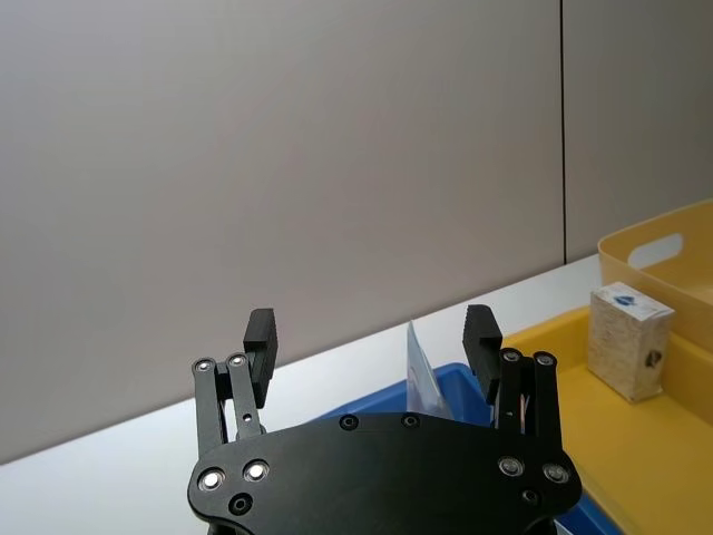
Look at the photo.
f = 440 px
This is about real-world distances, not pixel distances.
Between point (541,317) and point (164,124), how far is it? 20.5 in
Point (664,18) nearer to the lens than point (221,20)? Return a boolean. false
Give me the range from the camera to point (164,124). 17.1 in
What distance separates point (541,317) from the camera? 23.6 in
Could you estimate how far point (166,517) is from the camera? 16.6 in
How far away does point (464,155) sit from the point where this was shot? 22.4 in
